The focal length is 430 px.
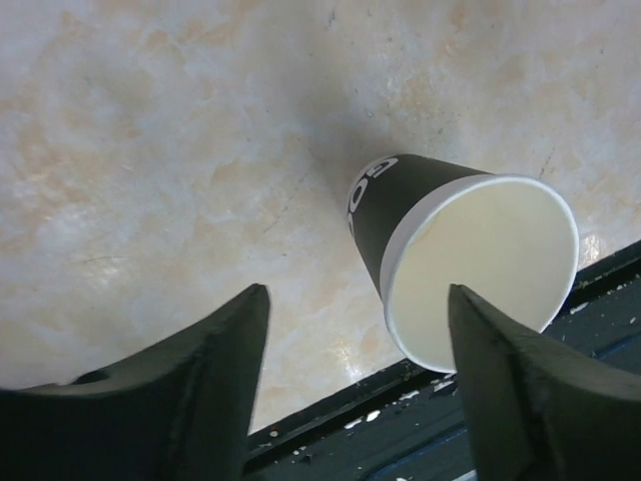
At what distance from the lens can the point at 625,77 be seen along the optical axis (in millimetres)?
269

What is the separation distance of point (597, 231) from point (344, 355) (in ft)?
0.702

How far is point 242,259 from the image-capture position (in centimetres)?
26.4

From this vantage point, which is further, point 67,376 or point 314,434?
point 314,434

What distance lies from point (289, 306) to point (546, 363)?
0.705ft

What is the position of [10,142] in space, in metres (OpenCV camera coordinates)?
(-0.147, -0.047, 0.217)

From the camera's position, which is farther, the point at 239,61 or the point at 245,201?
the point at 245,201

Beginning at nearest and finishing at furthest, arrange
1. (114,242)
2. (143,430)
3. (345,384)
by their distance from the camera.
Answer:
(143,430), (114,242), (345,384)

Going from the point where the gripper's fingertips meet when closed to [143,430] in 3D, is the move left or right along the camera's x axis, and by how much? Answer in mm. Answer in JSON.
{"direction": "left", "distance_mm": 38}

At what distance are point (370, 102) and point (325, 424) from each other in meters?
0.236

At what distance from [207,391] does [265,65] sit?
18.2cm

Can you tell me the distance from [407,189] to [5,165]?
0.193 m

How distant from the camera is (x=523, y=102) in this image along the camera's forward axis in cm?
26.1

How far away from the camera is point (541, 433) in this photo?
0.068 m

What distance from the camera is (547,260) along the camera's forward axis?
173 mm

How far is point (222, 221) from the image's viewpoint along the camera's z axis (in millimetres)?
252

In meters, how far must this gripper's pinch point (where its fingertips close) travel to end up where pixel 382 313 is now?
0.157

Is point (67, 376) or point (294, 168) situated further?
point (67, 376)

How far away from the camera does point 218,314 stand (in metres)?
0.118

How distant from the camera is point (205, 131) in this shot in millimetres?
232

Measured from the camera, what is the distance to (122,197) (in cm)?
23.7

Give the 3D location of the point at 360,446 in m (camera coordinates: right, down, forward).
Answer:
(0.032, 0.164, 0.342)

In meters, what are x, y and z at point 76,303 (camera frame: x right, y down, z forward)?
(-0.136, 0.035, 0.253)

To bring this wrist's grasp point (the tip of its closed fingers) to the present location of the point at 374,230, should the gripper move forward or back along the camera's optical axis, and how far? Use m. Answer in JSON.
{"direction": "forward", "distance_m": 0.045}

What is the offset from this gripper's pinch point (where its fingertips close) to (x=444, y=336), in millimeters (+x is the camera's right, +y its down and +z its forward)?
(40, 22, 33)

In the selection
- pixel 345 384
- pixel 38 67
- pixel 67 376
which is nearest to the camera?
pixel 38 67

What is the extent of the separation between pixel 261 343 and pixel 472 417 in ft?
0.214
